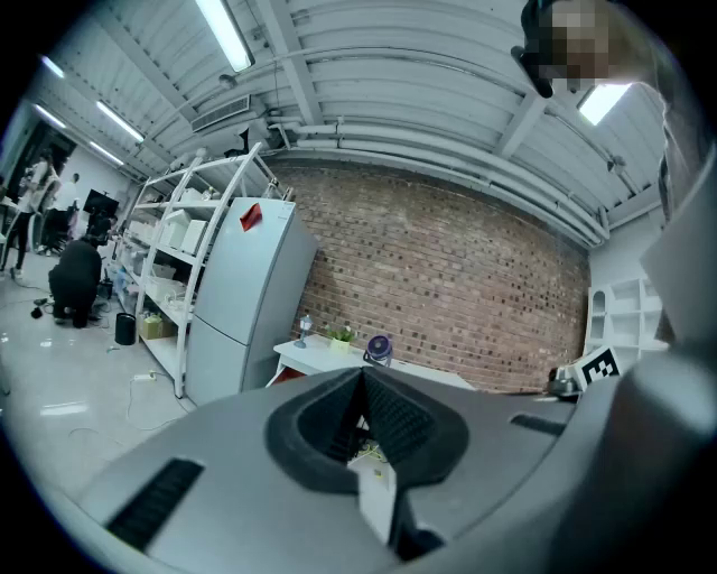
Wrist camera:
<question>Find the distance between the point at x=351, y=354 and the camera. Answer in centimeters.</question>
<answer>Looks like 107.6 cm.</answer>
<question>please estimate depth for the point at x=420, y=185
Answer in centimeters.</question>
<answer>Depth: 145.0 cm.</answer>
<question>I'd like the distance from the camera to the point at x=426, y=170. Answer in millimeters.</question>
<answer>Maybe 1452 mm.</answer>
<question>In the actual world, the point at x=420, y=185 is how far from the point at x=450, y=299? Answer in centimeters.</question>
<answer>Around 111.9 cm.</answer>
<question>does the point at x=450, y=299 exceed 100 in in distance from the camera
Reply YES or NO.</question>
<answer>NO</answer>
